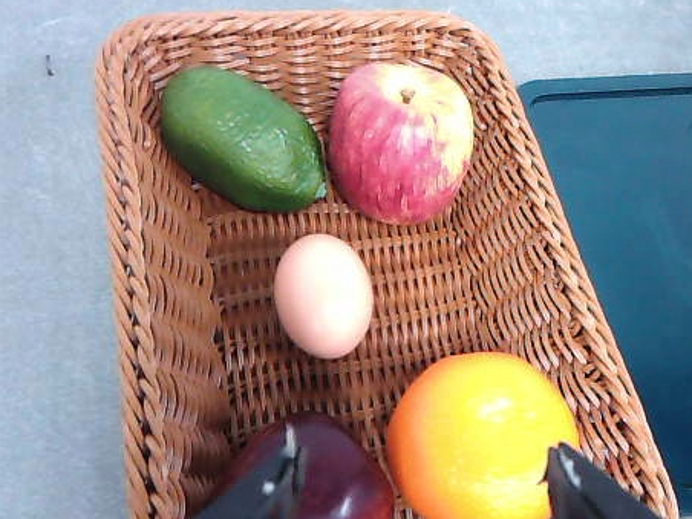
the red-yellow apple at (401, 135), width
67 mm.
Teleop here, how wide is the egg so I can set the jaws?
43 mm.
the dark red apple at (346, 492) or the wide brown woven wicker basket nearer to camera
The dark red apple.
